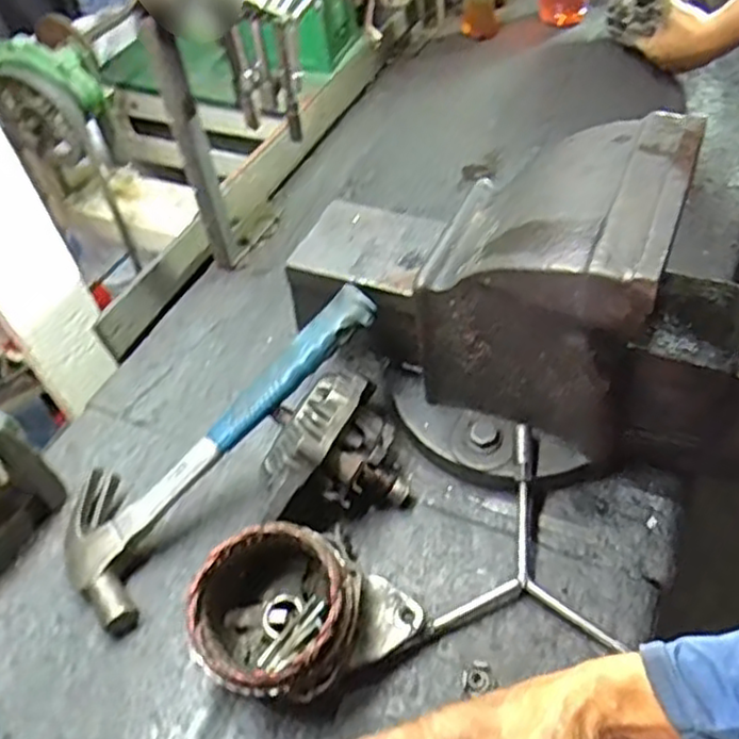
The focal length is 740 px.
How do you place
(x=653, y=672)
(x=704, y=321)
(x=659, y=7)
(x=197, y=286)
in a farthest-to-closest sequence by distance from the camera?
(x=659, y=7) > (x=197, y=286) > (x=704, y=321) > (x=653, y=672)

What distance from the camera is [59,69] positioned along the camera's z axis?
1.042m

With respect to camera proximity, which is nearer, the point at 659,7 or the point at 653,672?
the point at 653,672

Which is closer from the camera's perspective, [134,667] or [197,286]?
[134,667]

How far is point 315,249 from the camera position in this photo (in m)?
0.699

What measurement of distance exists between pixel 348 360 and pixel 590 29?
0.810 m

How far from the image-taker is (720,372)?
54.5 cm

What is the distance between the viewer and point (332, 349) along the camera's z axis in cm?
64.6

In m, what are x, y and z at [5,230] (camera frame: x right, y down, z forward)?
(-0.393, -0.153, 0.853)

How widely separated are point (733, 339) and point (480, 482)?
251mm

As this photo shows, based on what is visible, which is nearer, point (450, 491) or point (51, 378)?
point (450, 491)

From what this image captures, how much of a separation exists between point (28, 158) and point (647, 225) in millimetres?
936

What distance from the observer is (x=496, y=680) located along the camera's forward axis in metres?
0.572

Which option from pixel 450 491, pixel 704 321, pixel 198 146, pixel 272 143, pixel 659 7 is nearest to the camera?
pixel 704 321

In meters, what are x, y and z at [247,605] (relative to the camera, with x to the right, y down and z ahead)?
(-0.093, 0.185, 0.603)

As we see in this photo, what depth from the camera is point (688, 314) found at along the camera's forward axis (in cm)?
58.1

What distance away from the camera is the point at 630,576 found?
60.7 centimetres

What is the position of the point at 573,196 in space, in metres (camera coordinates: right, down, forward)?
(0.152, -0.129, 0.534)

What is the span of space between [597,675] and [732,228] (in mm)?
678

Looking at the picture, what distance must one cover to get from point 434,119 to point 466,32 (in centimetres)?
27.4

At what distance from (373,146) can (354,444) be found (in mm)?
605

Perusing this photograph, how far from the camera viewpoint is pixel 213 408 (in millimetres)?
806

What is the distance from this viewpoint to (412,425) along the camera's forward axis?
0.705 m
